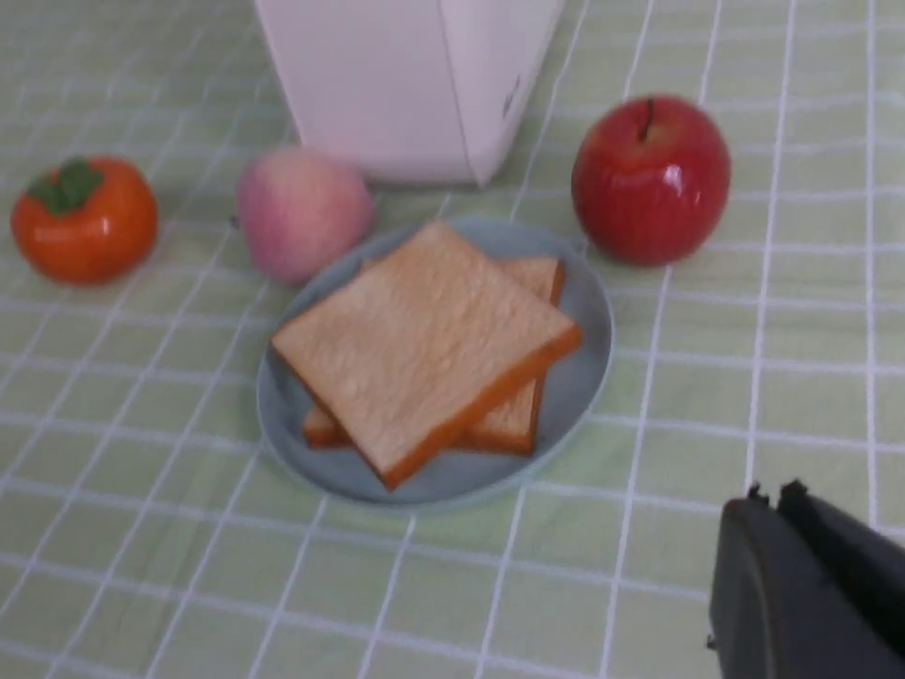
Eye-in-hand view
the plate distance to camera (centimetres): 40.2
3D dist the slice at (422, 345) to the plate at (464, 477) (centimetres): 6.7
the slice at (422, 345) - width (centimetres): 11.3
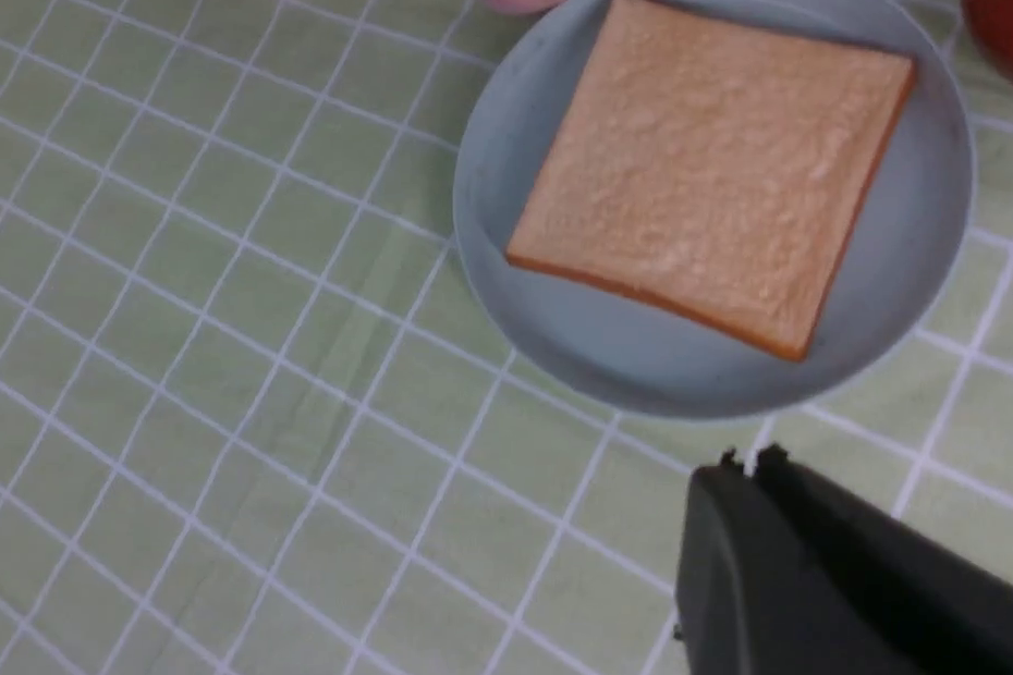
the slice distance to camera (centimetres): 36.0
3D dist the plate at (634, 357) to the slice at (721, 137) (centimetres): 8.8
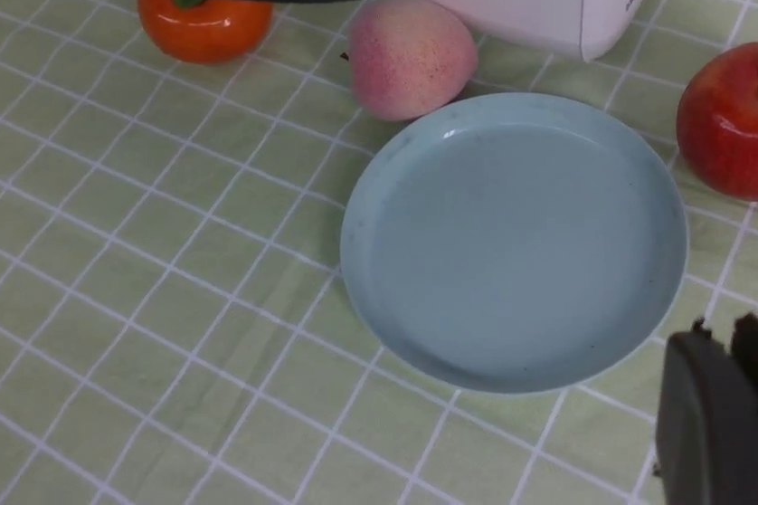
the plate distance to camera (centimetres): 46.7
